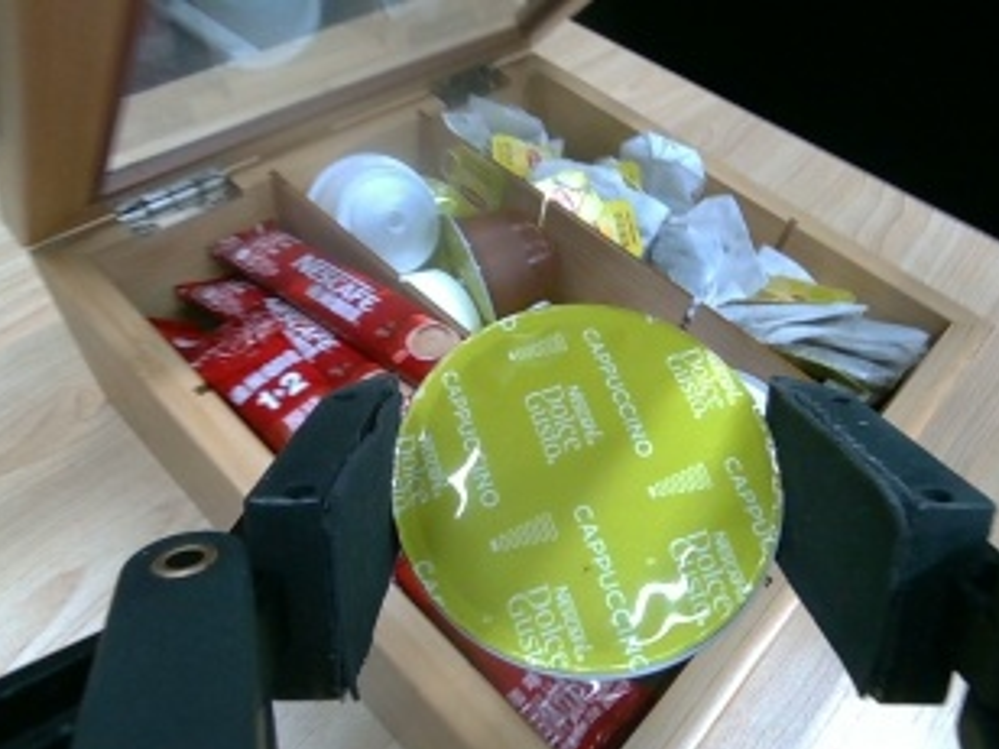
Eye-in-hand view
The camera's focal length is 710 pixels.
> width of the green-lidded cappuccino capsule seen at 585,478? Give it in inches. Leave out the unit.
1.9
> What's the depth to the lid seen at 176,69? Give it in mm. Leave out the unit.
182
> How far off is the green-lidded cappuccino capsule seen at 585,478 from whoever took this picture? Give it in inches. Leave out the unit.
3.3
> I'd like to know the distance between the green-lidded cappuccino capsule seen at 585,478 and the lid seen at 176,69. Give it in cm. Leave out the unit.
16.5
